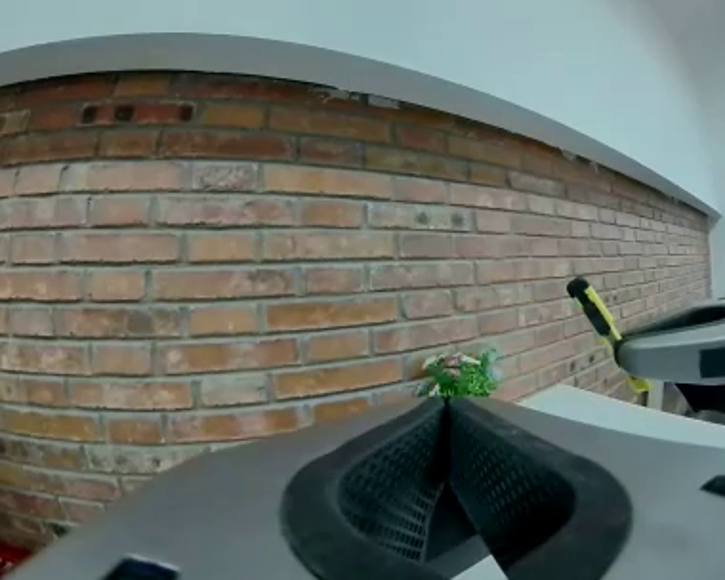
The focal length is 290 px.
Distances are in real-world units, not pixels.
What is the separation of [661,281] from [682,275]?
401 mm

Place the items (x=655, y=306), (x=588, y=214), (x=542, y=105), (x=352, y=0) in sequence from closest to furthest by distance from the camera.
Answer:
1. (x=352, y=0)
2. (x=542, y=105)
3. (x=588, y=214)
4. (x=655, y=306)

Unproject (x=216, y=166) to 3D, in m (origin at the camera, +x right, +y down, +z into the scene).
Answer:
(-0.258, -0.200, 0.466)

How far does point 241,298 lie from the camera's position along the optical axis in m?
0.485

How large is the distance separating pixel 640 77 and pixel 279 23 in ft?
4.298

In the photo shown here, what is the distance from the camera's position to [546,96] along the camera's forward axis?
0.473 metres

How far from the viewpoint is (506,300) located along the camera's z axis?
0.623 m

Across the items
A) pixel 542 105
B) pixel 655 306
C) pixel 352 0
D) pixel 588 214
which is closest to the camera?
pixel 352 0

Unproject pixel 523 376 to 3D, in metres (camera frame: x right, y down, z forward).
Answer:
(0.394, 0.232, 0.642)

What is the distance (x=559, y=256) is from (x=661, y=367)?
686mm

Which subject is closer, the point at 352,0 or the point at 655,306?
the point at 352,0

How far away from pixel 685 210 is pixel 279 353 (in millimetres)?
2270

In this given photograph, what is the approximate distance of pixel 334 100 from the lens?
508mm

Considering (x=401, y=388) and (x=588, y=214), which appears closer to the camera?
(x=401, y=388)

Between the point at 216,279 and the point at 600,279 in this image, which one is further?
the point at 600,279

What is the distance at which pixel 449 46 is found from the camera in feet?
1.334

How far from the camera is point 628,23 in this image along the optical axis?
0.595 meters

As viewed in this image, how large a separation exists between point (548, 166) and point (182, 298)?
0.920 meters

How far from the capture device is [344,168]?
52.2 centimetres

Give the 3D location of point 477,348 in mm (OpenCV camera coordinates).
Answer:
(251, 135, 604)

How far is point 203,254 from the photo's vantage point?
0.468m

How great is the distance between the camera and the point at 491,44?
42.9 centimetres

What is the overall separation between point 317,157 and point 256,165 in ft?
0.357
